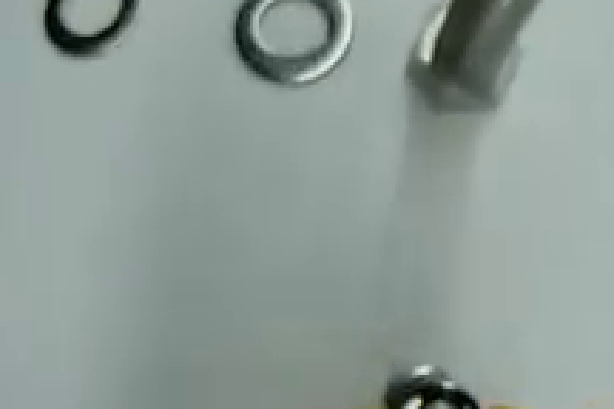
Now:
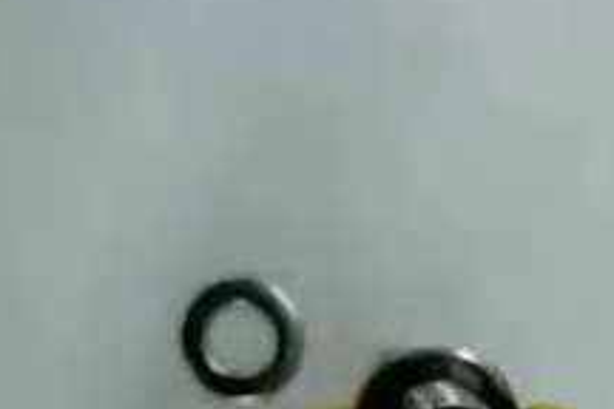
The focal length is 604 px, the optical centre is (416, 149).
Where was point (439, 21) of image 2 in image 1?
out of view
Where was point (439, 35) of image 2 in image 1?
out of view
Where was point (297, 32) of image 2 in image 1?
out of view
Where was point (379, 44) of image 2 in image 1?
out of view
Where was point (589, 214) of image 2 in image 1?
out of view
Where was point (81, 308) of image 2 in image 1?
[141, 47]
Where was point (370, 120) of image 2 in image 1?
out of view
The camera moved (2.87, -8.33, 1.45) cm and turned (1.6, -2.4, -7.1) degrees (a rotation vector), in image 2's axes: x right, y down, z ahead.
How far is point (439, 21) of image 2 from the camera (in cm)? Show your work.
Same point in image 1: out of view, so can't triangulate
Estimated depth ≈ 19.3 cm
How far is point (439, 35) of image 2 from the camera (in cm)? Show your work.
Same point in image 1: out of view, so can't triangulate
Estimated depth ≈ 19.2 cm
